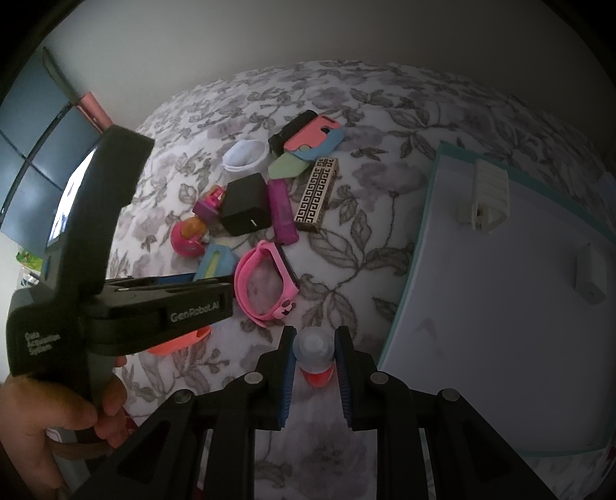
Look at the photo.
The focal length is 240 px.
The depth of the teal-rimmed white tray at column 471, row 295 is 15 cm.
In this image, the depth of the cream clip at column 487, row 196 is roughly 13 cm.
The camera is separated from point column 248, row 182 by 21 cm.
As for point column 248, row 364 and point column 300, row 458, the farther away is point column 248, row 364.
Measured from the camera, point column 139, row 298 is 8 cm away.
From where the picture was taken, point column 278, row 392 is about 7 cm away.
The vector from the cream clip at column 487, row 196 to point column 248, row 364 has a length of 22 cm.
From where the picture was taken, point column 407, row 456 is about 4 cm away.
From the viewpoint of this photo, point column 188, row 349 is 19 cm away.
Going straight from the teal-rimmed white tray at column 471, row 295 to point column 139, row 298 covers 20 cm.
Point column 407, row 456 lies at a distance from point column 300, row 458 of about 14 cm.
